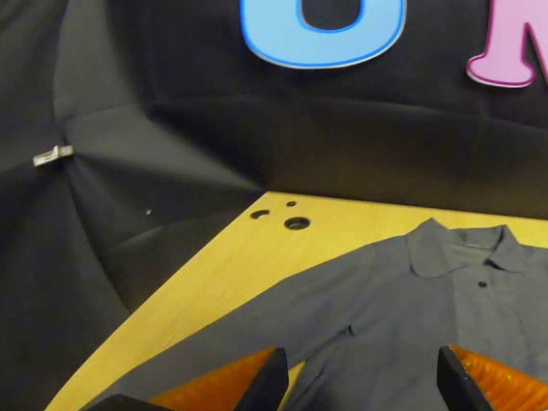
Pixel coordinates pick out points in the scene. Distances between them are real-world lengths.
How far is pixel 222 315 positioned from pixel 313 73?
1.528ft

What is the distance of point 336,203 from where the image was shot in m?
0.68

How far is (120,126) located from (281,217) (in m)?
0.48

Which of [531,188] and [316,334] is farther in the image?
[531,188]

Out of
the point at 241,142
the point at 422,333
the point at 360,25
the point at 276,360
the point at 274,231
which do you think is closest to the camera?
the point at 276,360

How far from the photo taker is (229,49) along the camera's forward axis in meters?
0.54

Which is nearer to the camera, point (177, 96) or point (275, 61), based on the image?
point (275, 61)

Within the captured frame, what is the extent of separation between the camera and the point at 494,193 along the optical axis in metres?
0.50

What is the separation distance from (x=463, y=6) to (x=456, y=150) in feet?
0.99

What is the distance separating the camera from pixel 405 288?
0.39 m

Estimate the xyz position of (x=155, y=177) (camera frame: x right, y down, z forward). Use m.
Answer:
(-0.306, -0.080, 0.746)

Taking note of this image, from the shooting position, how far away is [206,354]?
12.72 inches

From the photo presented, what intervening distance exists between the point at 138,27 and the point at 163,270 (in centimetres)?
69.2

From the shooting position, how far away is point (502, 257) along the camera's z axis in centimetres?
40.7

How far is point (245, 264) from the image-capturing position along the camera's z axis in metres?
0.50

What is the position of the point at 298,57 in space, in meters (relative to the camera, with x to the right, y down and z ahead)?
(0.026, -0.295, 0.491)

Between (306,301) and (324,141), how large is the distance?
0.36m

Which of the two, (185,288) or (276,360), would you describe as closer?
(276,360)

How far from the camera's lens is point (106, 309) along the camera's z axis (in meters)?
0.70

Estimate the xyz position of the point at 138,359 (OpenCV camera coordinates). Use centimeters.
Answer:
(-18.8, 20.9, 32.3)

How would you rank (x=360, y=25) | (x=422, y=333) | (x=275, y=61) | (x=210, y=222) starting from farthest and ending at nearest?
(x=210, y=222), (x=275, y=61), (x=360, y=25), (x=422, y=333)

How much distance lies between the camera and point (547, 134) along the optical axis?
0.37 metres

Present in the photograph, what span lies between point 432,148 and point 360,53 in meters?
0.24
